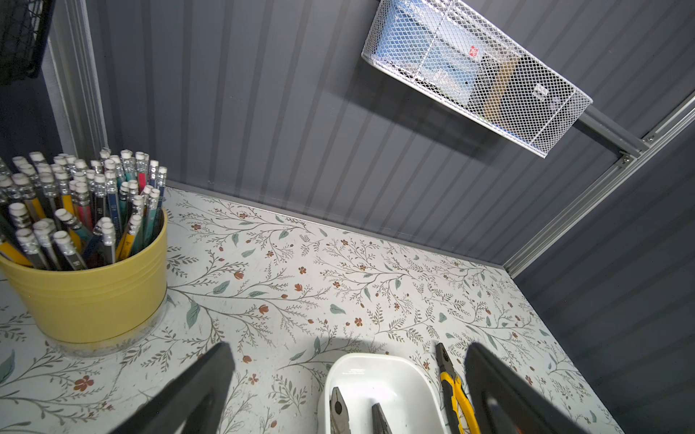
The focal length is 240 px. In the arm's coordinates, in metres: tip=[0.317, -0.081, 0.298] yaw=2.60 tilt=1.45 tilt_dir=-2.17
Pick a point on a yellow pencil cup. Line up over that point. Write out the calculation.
Yellow pencil cup: at (95, 309)
Spot straight below the gripper: below the image
Offset right in the image ≈ -0.173 m
Offset up in the image ≈ 0.092 m
Image right, in the arm's axes = (cos(yaw), sin(yaw)) = (cos(2.60), sin(2.60)) = (-0.857, 0.516)
Image up, in the arm's axes = (-sin(yaw), cos(yaw)) = (-0.516, -0.857)
Move = offset right × image right + offset up × image up = -0.173 × (-0.857, 0.516) + 0.092 × (-0.516, -0.857) = (0.101, -0.168) m
New position = tip + move = (0.317, -0.081) + (0.101, -0.168) = (0.418, -0.249) m
Distance to move = √(0.101² + (-0.168)²) = 0.196 m
Lined up before the move (within 0.02 m)? 0.196 ≥ 0.02, so no
